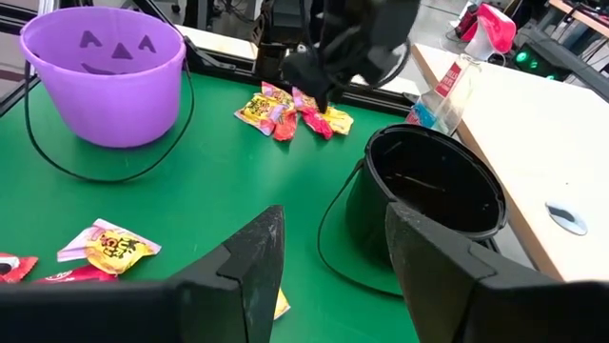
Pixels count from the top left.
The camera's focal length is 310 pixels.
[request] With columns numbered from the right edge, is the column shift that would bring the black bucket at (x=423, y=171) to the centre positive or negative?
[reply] Positive
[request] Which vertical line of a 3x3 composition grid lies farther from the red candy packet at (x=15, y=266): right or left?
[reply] Right
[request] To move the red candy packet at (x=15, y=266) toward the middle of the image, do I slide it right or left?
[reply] Right
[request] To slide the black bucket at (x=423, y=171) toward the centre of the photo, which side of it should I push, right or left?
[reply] Right
